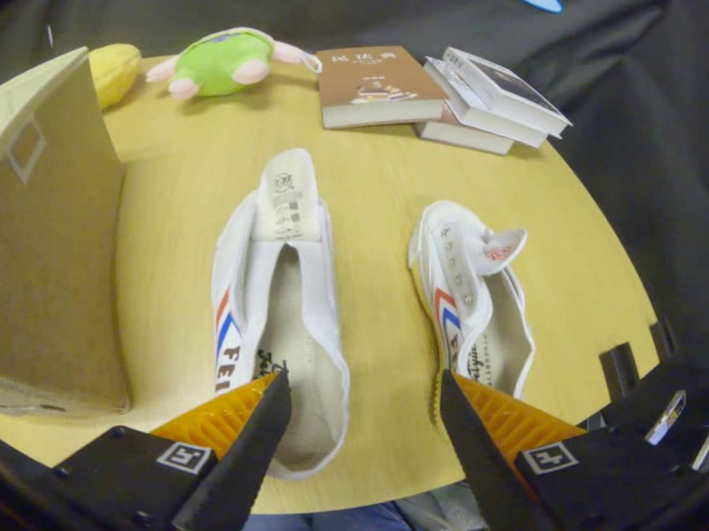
Between the spot at pixel (299, 79) and the spot at pixel (496, 219), the lens is nearest to the spot at pixel (496, 219).
Between the spot at pixel (388, 493) and the desk @ (370, 188), the greater distance from the camera belongs to the desk @ (370, 188).
Depth-wise, of the spot at pixel (318, 151) and the spot at pixel (211, 246), the nearer is the spot at pixel (211, 246).
Between the spot at pixel (643, 339) and the spot at pixel (278, 181), the lens is nearest to the spot at pixel (278, 181).
The desk @ (370, 188) and the spot at pixel (643, 339) sit about 46.2cm from each other.
Going straight from the spot at pixel (278, 181) to the spot at pixel (496, 219) covers 27.8cm.
The direct distance between the spot at pixel (388, 493) and the spot at pixel (318, 151) works out to 39.0cm.
